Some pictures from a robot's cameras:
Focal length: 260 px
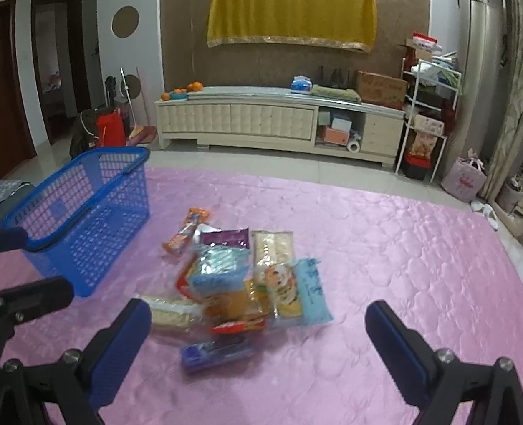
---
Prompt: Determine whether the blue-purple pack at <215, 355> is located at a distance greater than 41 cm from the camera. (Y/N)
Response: N.

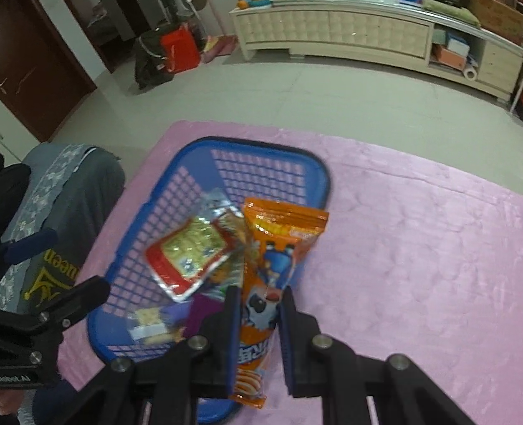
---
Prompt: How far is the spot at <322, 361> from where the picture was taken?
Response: 7.0 cm.

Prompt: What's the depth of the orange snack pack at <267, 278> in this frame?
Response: 10.0 cm.

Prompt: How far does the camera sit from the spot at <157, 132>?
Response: 128.0 cm.

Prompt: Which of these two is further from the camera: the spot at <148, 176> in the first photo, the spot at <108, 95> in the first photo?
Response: The spot at <108, 95> in the first photo.

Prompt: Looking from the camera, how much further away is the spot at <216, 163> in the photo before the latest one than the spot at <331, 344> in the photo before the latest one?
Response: 135.3 cm.

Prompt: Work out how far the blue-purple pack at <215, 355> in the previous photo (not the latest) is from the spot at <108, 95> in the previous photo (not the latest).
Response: 238.3 cm.

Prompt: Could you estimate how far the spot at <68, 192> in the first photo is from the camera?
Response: 38.9 cm.

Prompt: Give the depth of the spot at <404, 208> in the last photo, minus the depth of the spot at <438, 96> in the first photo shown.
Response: -91.1 cm.

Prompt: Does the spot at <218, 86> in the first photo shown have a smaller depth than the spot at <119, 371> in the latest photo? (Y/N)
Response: N.

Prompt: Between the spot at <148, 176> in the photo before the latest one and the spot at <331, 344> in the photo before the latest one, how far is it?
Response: 54.3 cm.

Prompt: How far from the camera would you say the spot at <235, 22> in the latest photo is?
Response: 124.4 cm.

